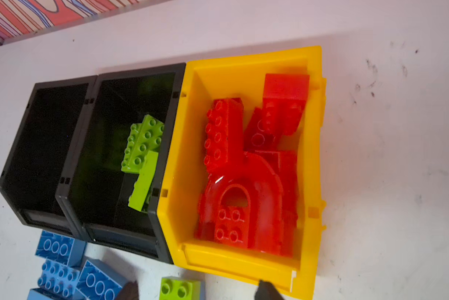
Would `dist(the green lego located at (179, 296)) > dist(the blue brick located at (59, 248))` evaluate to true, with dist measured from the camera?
no

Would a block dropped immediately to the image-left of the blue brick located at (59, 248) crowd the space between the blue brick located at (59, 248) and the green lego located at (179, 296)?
no

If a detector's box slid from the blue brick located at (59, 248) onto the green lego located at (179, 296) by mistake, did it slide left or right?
right

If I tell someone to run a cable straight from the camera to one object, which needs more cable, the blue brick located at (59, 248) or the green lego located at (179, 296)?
the blue brick

